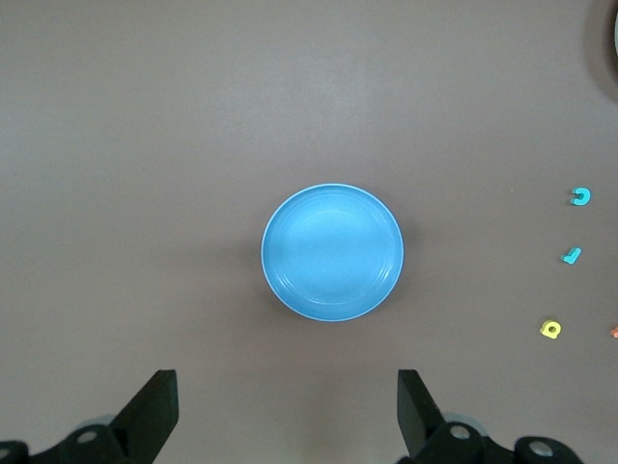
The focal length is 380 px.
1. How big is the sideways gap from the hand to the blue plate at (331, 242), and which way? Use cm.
right: 3.8 centimeters
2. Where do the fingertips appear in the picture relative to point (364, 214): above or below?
below
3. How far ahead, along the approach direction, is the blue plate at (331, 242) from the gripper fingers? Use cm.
about 37.3 centimeters
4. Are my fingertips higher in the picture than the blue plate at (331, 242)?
no
